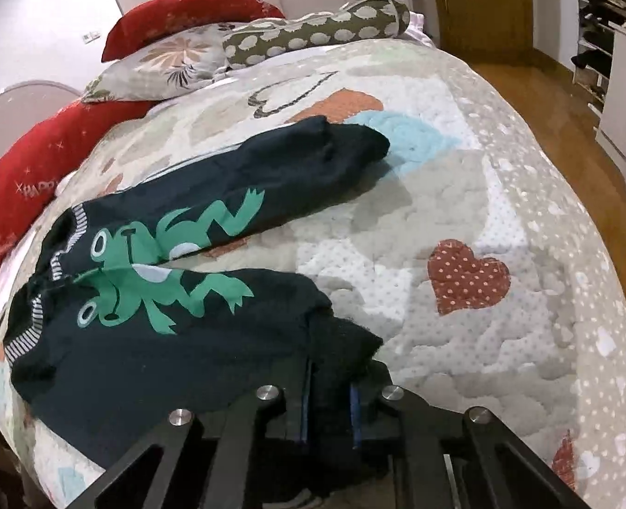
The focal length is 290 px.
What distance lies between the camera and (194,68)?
21.15 inches

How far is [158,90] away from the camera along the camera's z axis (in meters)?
0.541

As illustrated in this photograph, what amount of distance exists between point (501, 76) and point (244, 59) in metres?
1.923

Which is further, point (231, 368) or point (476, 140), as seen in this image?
point (476, 140)

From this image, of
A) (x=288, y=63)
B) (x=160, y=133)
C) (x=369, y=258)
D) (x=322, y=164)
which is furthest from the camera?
(x=288, y=63)

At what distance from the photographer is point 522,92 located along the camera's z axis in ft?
4.039

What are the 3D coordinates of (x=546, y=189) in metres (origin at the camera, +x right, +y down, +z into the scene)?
(0.164, -0.048, 0.148)

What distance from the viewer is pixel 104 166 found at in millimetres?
432

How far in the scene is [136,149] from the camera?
398 mm

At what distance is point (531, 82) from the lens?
4.263 feet

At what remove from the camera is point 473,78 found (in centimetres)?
28.1

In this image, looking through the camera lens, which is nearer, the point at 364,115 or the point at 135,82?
the point at 364,115

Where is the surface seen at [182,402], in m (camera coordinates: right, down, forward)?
(-0.068, 0.074, 0.120)

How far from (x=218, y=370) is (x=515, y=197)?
0.656 feet

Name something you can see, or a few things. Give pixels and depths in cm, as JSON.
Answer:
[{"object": "pants", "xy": [155, 314], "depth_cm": 16.2}]

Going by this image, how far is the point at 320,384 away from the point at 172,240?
147 millimetres

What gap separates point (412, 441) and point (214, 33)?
3.014ft

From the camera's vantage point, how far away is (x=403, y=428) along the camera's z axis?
0.060m
